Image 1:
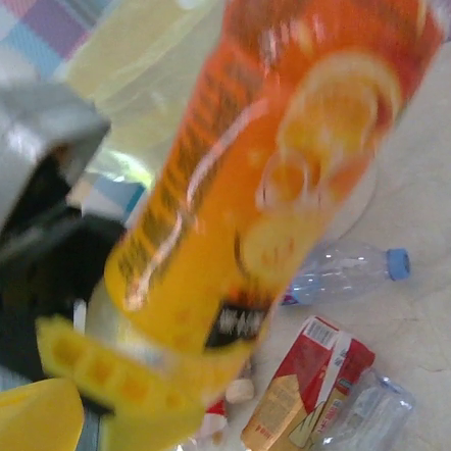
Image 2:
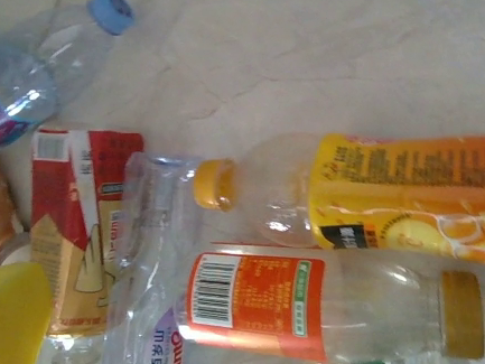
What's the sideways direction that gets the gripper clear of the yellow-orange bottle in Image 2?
left

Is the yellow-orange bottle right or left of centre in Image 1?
right

